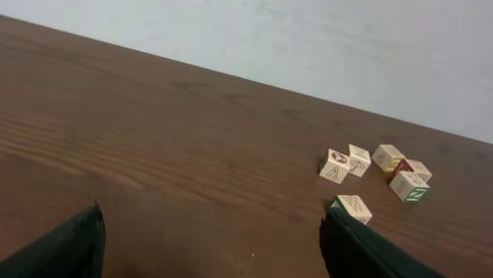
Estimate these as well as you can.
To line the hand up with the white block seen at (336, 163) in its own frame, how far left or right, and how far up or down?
160 mm to the right and 156 mm down

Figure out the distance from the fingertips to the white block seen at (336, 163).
Roughly 340 mm

